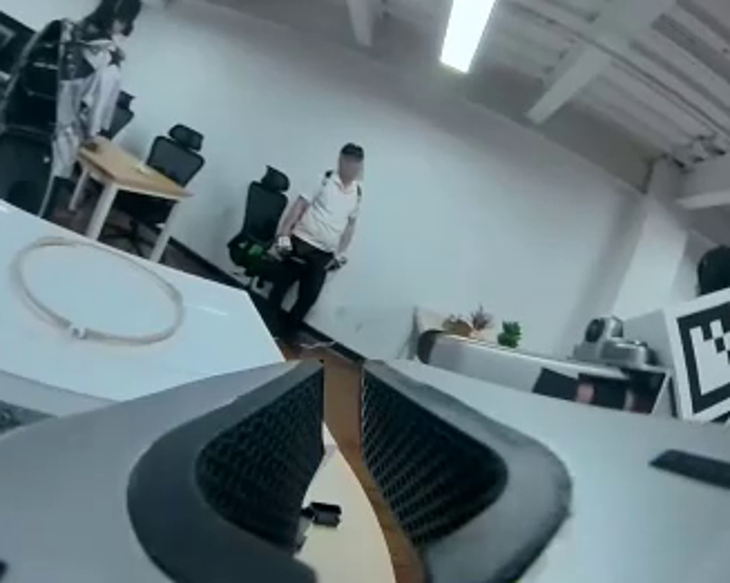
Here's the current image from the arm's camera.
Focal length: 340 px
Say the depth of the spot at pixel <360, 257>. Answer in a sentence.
The depth is 2.85 m.

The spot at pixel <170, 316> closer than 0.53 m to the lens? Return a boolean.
true

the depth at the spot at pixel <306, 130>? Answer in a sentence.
The camera is 2.69 m from the spot at pixel <306, 130>.

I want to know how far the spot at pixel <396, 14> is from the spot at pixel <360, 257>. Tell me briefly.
Just about 2.21 m.

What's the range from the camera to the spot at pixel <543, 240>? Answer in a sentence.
I'd estimate 2.72 m.

